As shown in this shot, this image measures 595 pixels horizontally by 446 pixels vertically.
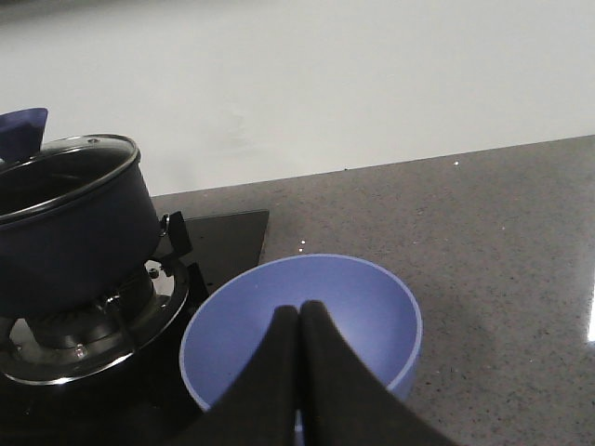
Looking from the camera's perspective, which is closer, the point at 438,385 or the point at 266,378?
the point at 266,378

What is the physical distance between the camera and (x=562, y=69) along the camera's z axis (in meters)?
0.596

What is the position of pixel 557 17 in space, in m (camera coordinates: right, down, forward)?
(0.316, -0.242, 0.565)

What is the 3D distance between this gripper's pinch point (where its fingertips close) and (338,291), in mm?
234

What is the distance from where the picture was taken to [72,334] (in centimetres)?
38.7

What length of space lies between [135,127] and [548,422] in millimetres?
571

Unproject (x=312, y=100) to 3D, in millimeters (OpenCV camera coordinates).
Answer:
(16, -152, 615)

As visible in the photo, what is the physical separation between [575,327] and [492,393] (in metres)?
0.091

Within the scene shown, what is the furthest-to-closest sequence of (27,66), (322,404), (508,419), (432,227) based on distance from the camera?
(27,66) → (432,227) → (508,419) → (322,404)

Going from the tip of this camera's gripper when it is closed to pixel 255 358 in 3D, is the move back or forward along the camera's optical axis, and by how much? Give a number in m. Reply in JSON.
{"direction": "back", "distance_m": 0.031}

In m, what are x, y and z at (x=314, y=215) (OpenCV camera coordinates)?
(0.017, 0.002, 0.553)

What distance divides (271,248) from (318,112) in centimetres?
22.0

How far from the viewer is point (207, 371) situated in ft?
0.970

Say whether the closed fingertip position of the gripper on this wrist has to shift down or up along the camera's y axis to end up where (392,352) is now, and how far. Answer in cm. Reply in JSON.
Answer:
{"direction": "down", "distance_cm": 5.9}

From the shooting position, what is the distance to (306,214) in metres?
0.559

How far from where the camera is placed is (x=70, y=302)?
0.351 meters

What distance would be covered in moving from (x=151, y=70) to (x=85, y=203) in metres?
0.316

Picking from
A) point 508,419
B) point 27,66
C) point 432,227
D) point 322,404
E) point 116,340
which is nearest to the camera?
point 322,404

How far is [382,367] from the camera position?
30.0 centimetres

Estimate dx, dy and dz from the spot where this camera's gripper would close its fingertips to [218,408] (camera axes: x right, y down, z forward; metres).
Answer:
(-0.013, -0.002, -0.047)

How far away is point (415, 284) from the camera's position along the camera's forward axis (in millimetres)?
409

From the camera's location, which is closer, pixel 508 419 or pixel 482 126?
pixel 508 419

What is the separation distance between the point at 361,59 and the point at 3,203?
43.6 centimetres

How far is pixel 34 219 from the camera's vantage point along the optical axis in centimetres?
31.3

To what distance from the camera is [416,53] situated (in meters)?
0.587

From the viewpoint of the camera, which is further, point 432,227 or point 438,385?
point 432,227

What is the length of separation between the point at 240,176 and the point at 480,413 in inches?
18.33
